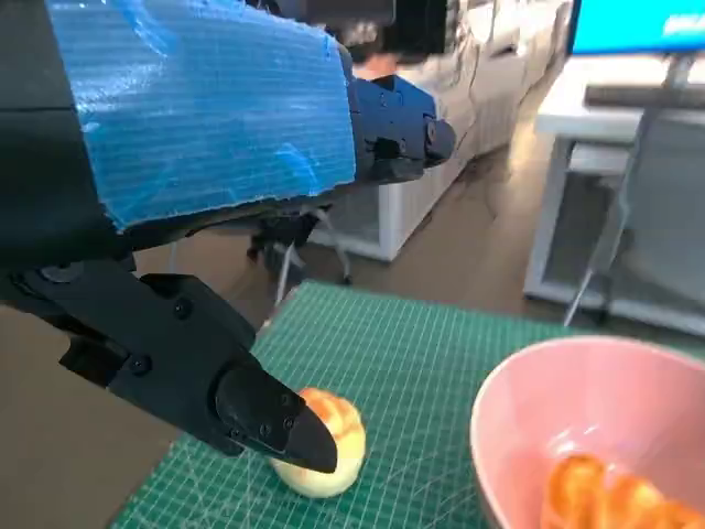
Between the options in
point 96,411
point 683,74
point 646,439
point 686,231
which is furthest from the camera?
point 96,411

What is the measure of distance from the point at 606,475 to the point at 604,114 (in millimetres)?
972

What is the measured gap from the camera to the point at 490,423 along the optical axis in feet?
0.919

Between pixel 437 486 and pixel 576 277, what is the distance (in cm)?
137.6

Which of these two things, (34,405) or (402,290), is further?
(402,290)

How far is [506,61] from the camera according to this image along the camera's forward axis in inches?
101.15

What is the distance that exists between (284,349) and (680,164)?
2.781 feet

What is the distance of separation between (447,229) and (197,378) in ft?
6.725

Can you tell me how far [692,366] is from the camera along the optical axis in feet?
0.945

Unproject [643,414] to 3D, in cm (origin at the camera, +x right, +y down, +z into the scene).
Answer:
(21.3, 10.8, 31.1)

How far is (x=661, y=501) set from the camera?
246 mm

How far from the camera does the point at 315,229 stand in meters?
1.832

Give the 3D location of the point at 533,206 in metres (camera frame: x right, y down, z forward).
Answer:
(0.954, -0.317, 2.254)

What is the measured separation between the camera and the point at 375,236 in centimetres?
183.9

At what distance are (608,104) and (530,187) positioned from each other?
4.972 feet

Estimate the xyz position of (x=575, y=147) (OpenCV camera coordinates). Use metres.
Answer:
(0.535, -0.287, 1.024)

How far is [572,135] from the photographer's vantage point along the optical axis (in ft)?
3.348

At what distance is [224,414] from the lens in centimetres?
9.0

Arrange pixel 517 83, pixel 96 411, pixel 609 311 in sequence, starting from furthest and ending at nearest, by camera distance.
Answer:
pixel 517 83 > pixel 609 311 > pixel 96 411

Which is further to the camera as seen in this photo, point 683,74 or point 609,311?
point 609,311

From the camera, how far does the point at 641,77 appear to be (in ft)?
3.838

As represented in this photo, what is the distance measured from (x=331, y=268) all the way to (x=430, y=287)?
0.414 metres

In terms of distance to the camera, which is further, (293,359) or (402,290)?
(402,290)
